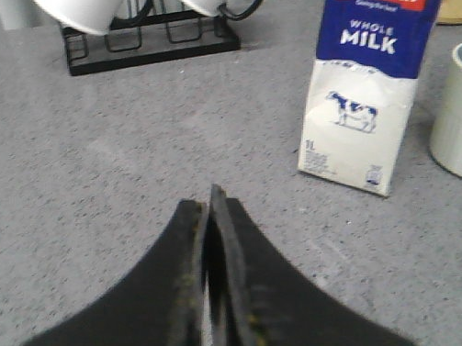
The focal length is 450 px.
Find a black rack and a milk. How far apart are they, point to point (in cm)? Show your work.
Black rack: at (148, 39), depth ≈ 62.8 cm
Milk: at (366, 63), depth ≈ 30.9 cm
Gap across the image ≈ 20.6 cm
Depth gap = 62.8 - 30.9 = 31.9 cm
Total distance = √(gap across the image² + depth gap²) = √(20.6² + 31.9²) = 38.0 cm
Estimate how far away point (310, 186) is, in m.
0.382
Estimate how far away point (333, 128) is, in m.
0.349
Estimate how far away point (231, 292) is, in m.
0.078
